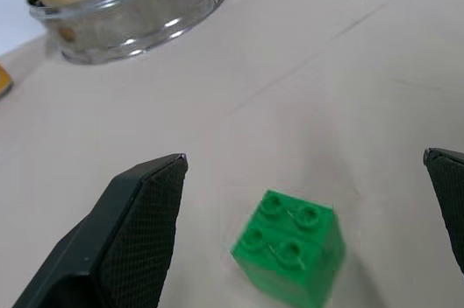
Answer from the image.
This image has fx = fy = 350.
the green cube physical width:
4.3 centimeters.
